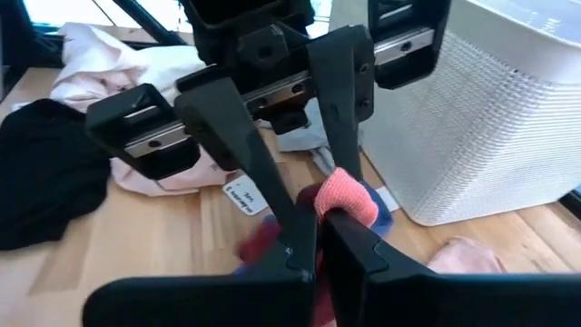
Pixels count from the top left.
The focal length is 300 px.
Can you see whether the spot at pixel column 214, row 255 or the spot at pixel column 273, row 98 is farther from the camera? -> The spot at pixel column 214, row 255
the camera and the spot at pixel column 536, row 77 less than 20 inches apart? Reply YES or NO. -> YES
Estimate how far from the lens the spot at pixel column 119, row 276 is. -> 9.4 inches
